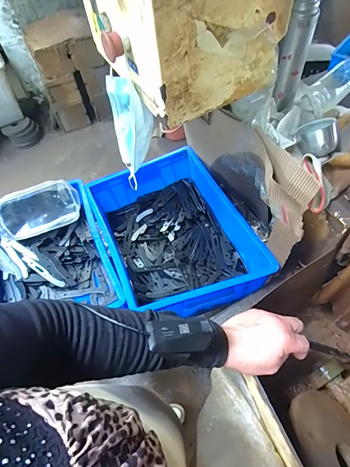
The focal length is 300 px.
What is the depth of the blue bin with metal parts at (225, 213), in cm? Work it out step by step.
Opposite edges: (155, 158), (212, 310)
True size ≈ 39.3 cm
Apparent size = sqrt((212 - 155)^2 + (310 - 158)^2) = 162 px
Depth = focal length * true size / apparent size = 300 * 39.3 / 162 = 72.8 cm
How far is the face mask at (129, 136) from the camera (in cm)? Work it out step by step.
Opposite edges: (111, 66), (137, 189)
True size ≈ 22.1 cm
Apparent size = sqrt((137 - 111)^2 + (189 - 66)^2) = 126 px
Depth = focal length * true size / apparent size = 300 * 22.1 / 126 = 52.6 cm
